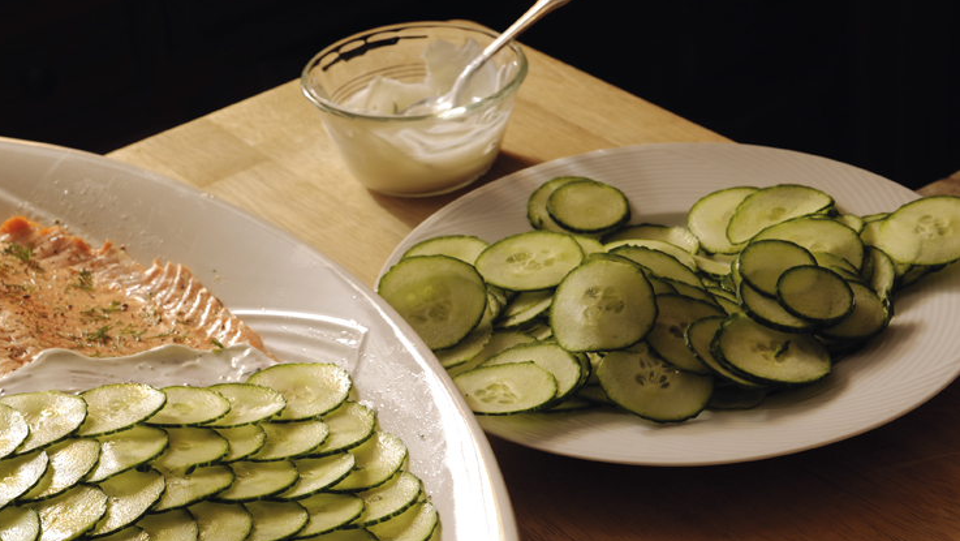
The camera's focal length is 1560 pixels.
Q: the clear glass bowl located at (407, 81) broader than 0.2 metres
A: no
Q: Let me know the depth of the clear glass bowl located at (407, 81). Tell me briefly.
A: I'd say 0.814 metres.
